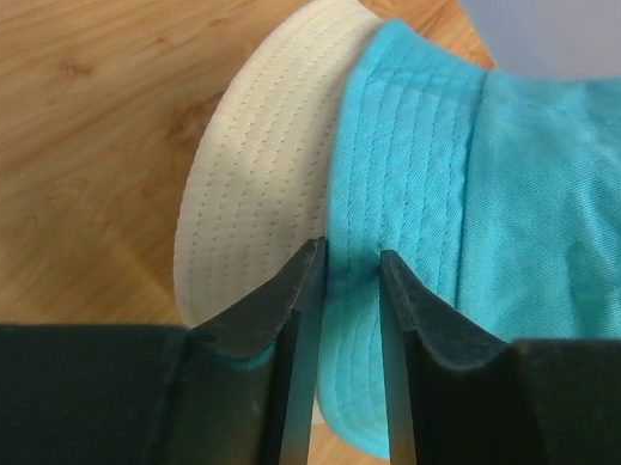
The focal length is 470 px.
Pushing the cream brim at 262,166 away from the teal brim at 561,202: left or right, camera view? -> left
Right or left: which direction should I push the teal brim at 561,202 to close its gap with the photo's centre line? -> left
